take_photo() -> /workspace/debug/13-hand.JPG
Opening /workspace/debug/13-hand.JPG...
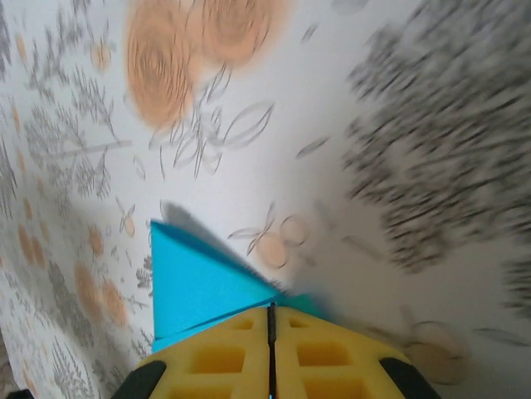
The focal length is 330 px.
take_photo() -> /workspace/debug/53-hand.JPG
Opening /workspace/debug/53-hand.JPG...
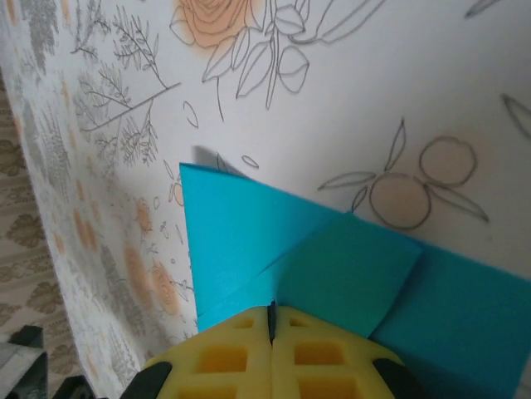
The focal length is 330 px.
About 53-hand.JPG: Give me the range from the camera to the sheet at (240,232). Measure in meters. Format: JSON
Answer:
{"answer_m": 0.096}
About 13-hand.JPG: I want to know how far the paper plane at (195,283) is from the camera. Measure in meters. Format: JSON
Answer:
{"answer_m": 0.118}
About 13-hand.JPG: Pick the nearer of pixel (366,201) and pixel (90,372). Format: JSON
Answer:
{"answer": "pixel (366,201)"}
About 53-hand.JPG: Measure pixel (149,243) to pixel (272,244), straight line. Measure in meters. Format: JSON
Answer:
{"answer_m": 0.101}
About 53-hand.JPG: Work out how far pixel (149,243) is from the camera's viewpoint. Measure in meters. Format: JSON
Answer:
{"answer_m": 0.166}
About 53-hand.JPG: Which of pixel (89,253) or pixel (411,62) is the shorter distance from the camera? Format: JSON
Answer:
{"answer": "pixel (411,62)"}
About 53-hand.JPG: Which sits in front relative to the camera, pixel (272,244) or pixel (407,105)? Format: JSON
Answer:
{"answer": "pixel (407,105)"}
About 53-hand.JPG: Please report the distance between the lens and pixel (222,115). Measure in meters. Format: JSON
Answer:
{"answer_m": 0.094}
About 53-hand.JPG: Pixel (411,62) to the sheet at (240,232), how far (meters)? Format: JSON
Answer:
{"answer_m": 0.062}
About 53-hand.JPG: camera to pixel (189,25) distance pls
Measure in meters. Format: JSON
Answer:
{"answer_m": 0.096}
